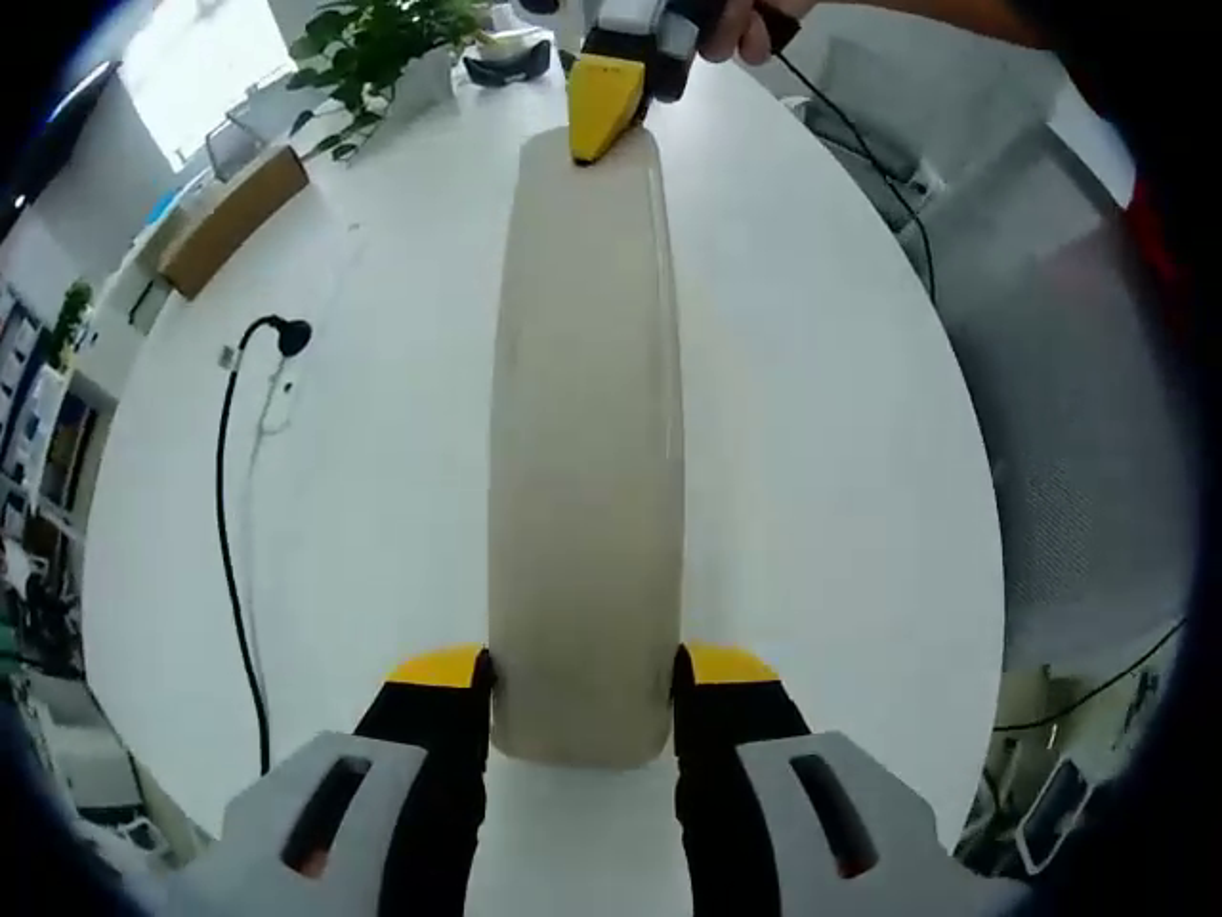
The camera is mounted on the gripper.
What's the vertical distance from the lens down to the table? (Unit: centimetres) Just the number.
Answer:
21.5
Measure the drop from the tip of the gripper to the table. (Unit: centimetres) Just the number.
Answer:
8.1
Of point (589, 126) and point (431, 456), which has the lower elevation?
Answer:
point (431, 456)
